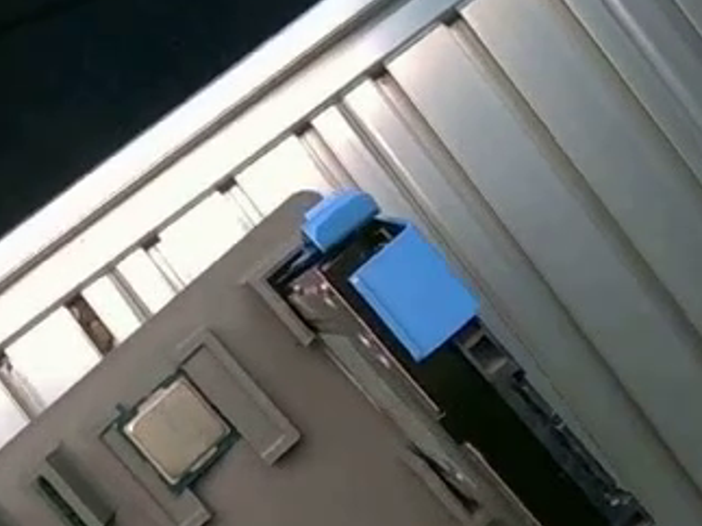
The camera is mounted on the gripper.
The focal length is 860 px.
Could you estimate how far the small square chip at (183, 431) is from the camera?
~33.5 centimeters
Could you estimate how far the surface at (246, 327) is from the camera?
~34.8 centimeters
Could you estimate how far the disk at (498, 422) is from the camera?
~20.9 centimeters
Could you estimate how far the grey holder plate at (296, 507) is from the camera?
~34.7 centimeters
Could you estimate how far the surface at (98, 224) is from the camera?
~35.2 centimeters
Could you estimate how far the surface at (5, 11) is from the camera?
~113.7 centimeters
